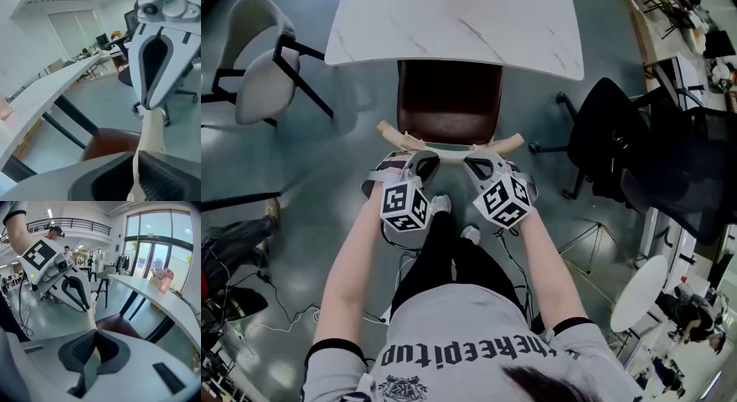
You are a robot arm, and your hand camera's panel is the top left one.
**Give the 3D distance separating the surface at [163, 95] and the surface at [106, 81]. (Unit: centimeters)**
Around 227.9 centimeters.

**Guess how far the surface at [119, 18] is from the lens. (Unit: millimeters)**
Around 5031 millimeters.

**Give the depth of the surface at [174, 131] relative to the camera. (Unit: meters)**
Around 0.776 meters.

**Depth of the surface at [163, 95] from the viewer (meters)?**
Around 0.103 meters.

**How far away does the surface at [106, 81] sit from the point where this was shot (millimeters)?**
Around 2348 millimeters.

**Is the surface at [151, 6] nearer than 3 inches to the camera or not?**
No.

